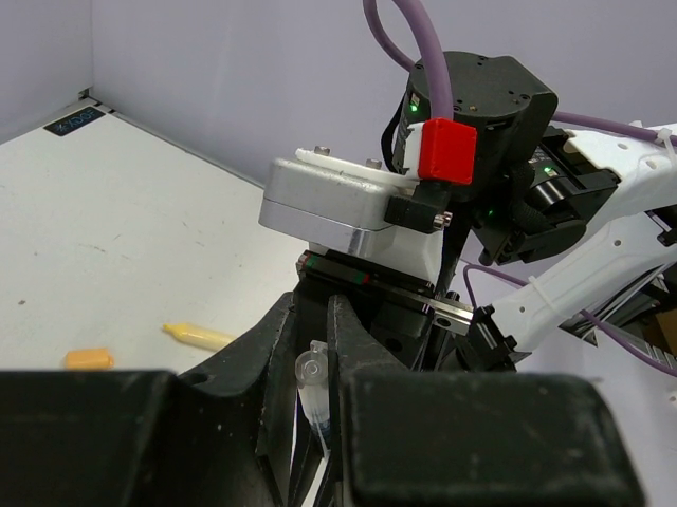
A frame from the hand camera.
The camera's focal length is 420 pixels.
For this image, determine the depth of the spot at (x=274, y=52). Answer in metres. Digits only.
0.665
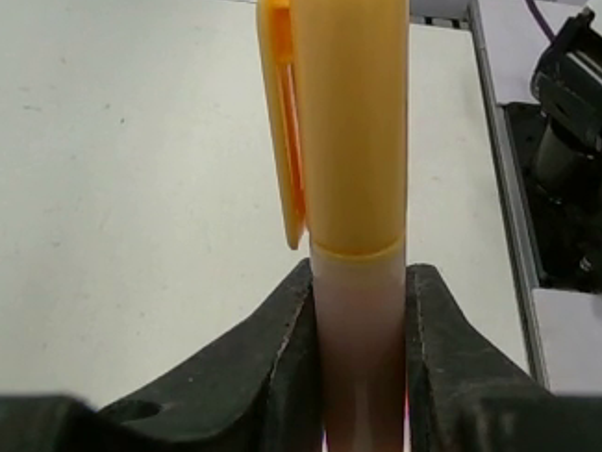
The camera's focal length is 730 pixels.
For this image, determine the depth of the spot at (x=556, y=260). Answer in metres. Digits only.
0.518
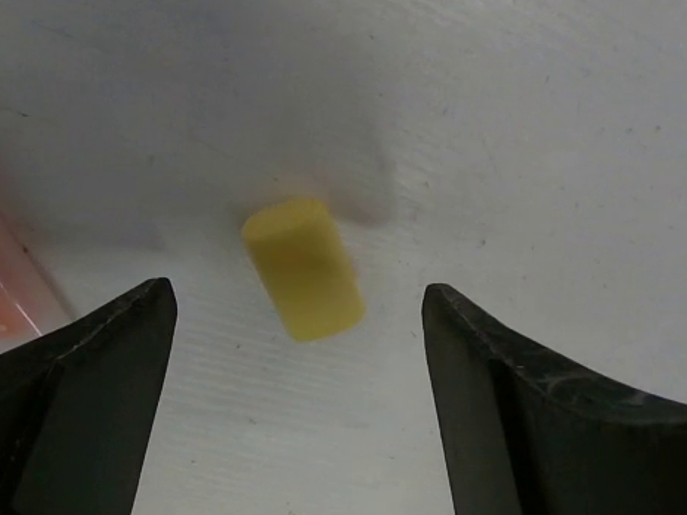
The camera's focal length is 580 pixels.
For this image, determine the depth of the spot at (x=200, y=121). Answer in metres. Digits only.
0.145
